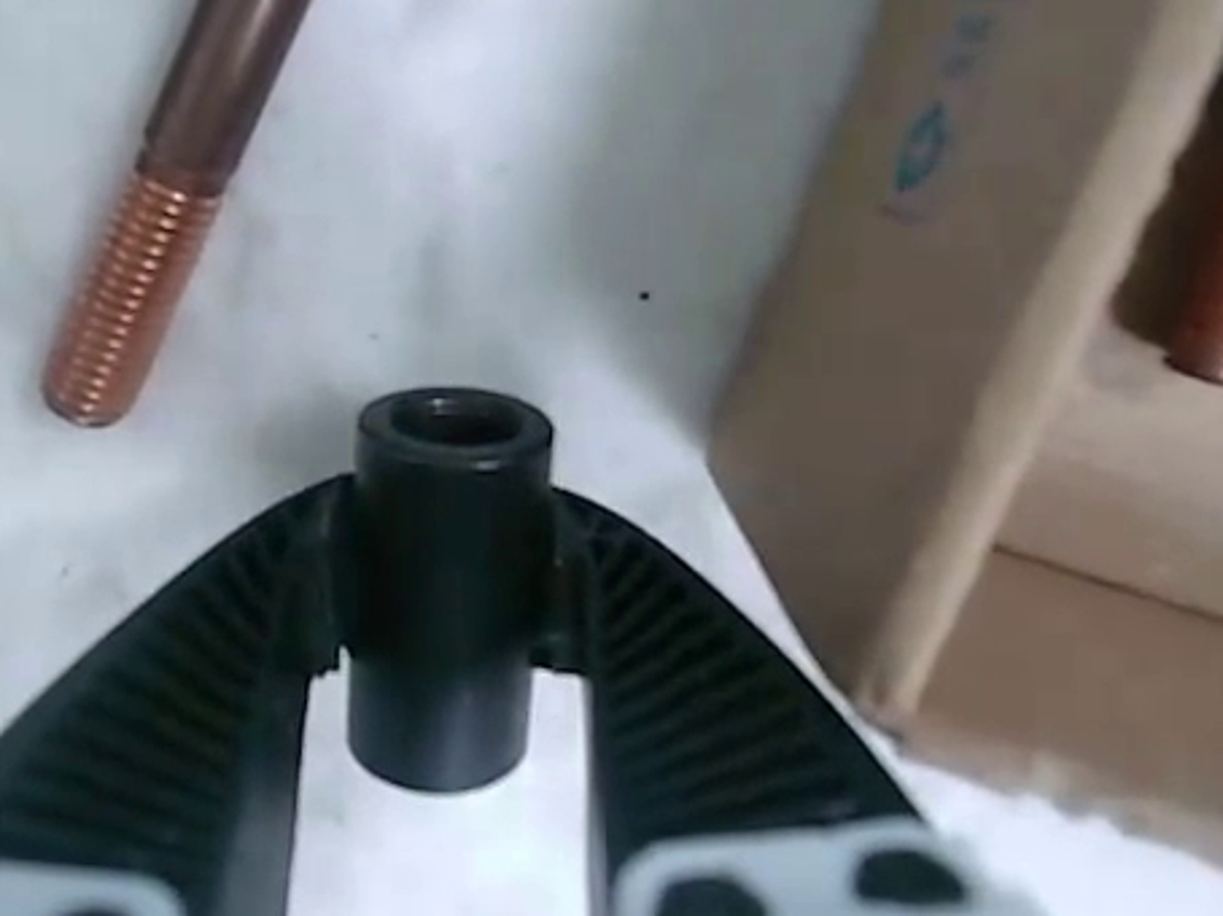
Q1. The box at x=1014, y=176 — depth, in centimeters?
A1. 8.6 centimeters.

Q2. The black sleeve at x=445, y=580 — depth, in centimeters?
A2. 11.4 centimeters.

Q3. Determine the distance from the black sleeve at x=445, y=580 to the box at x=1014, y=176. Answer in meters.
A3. 0.061 meters.

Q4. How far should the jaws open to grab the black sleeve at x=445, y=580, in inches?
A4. 1.0 inches.

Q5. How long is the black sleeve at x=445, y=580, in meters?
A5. 0.041 meters.

